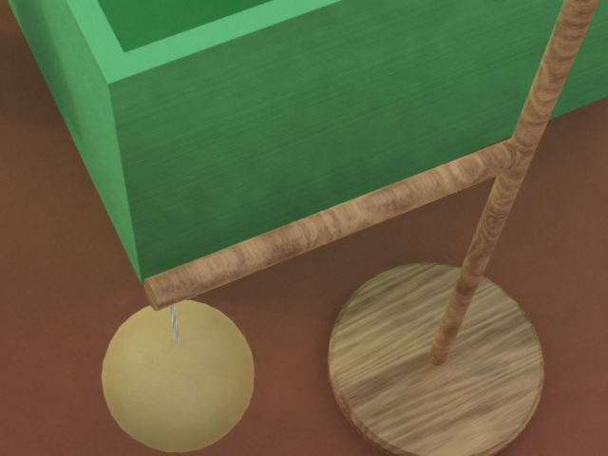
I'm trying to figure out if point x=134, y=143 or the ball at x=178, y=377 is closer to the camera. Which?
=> The ball at x=178, y=377.
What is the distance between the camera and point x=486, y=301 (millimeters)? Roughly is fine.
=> ~720 mm.
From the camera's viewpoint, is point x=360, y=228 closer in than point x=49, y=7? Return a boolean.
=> True
